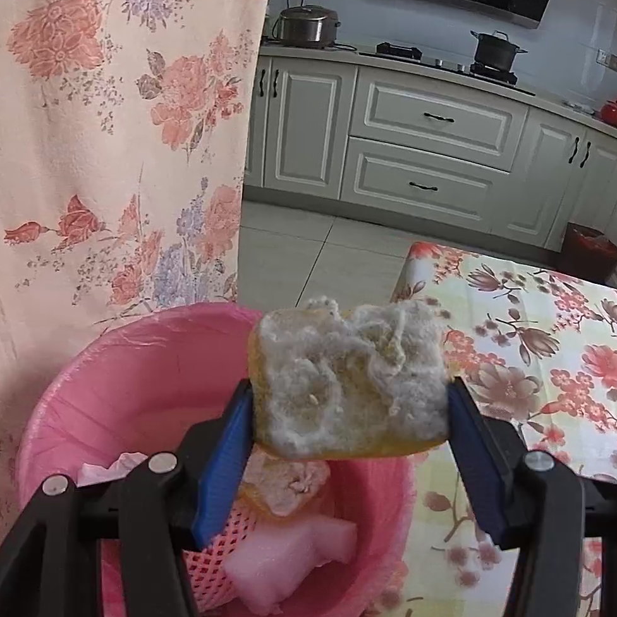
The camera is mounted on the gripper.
Operator: Planning a pinch grasp on the worn yellow sponge at (358, 381): how wide is it?
Robot: Approximately 5.9 centimeters
Operator: Depth reading at the worn yellow sponge at (358, 381)?
Robot: Approximately 11.3 centimeters
Operator: The pink bin at (165, 372) or the trash bin at (590, 258), farther from camera?
Robot: The trash bin
